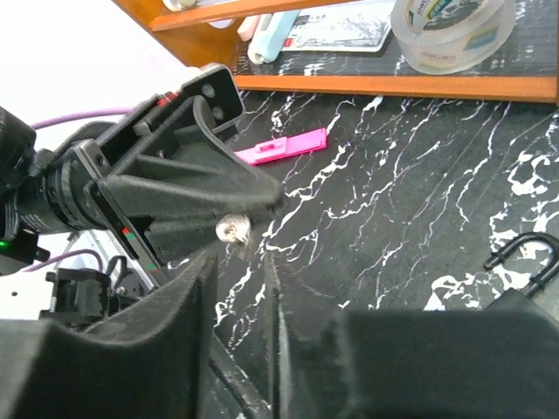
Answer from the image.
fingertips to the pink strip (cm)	36.8
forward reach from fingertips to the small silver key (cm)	2.1
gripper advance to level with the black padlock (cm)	4.8
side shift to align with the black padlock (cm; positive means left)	-20.9
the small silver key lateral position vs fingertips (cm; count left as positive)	0.4
